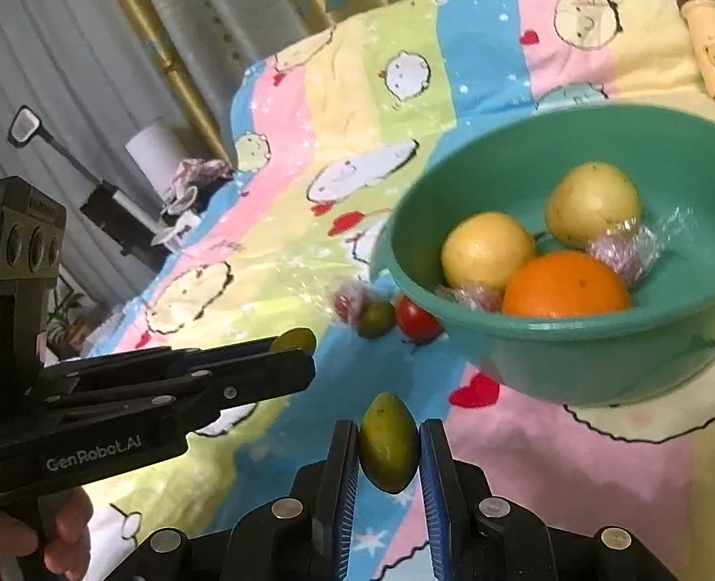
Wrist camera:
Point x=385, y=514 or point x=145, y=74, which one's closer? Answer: point x=385, y=514
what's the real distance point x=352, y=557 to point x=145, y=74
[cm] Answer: ~152.5 centimetres
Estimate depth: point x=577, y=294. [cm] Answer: ~15.1 centimetres
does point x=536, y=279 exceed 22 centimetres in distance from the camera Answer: no
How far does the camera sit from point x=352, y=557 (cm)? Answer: ~15.4 centimetres
